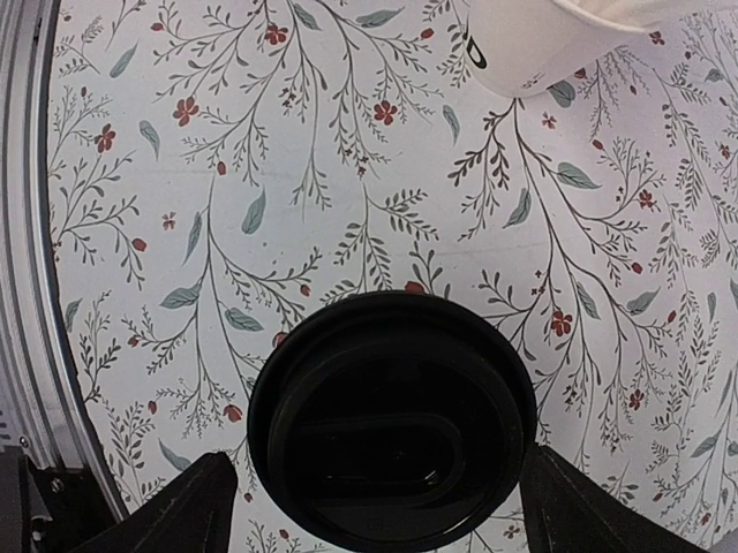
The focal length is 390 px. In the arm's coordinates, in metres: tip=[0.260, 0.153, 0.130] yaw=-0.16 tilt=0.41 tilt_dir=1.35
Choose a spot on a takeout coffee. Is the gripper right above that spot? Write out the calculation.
Takeout coffee: pixel (392, 421)
Going straight down, the gripper lands at: (375, 465)
Offset right in the picture ≈ 0.005 m
Offset up in the picture ≈ 0.014 m
Picture right, in the arm's axes = (cos(yaw), sin(yaw)) = (cos(-0.16), sin(-0.16)) = (0.987, -0.159)
Picture up, in the arm's axes = (-sin(yaw), cos(yaw)) = (0.159, 0.987)
Move = offset right × picture right + offset up × picture up = 0.005 × (0.987, -0.159) + 0.014 × (0.159, 0.987) = (0.007, 0.013) m
New position = tip + move = (0.260, 0.153) + (0.007, 0.013) = (0.267, 0.166) m
Length of the move = √(0.007² + 0.013²) = 0.015 m
Lined up (within 0.02 m)? 0.015 < 0.02, so yes
